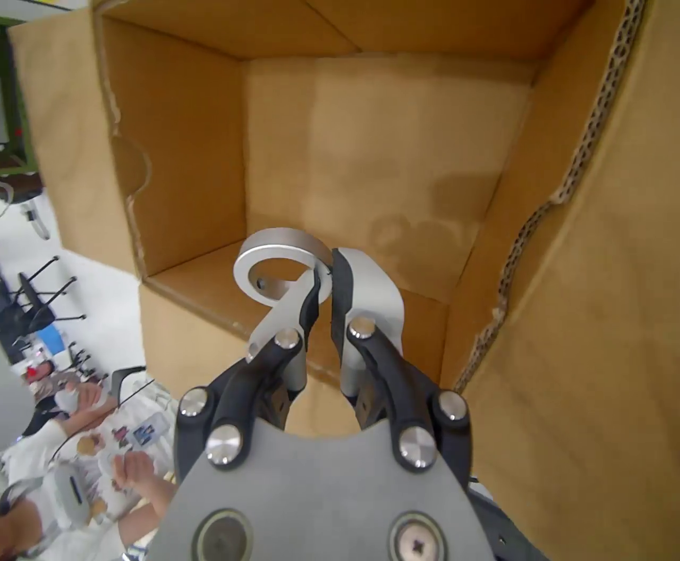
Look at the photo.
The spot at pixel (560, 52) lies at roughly 12.7 centimeters from the camera.
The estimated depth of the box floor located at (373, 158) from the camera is 25.5 centimeters.
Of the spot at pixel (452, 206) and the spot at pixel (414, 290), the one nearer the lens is the spot at pixel (452, 206).
